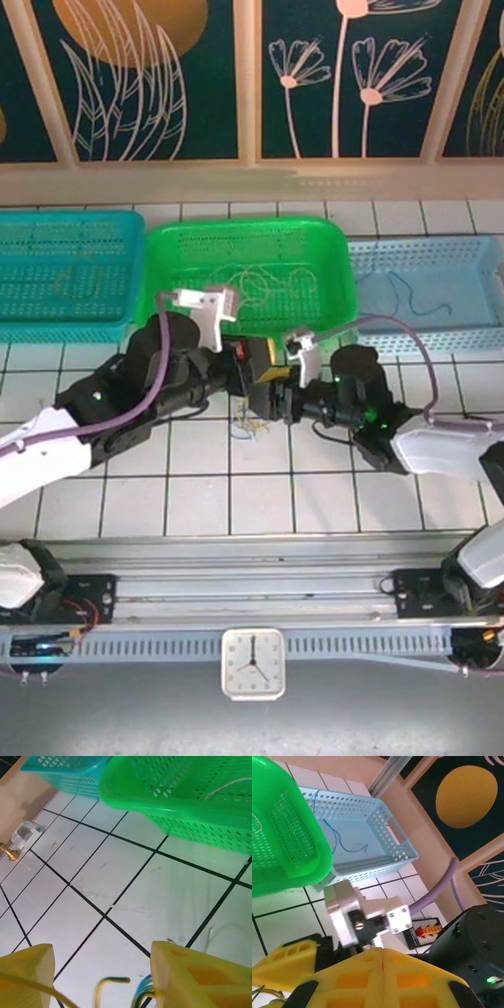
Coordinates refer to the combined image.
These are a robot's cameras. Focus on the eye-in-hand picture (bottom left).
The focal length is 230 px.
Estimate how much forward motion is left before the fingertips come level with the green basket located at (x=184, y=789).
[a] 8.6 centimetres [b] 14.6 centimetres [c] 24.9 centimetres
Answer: [c]
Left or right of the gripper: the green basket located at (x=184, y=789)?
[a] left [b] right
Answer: [b]
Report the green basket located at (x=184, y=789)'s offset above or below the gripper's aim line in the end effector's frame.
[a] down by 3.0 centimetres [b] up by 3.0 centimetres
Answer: [b]
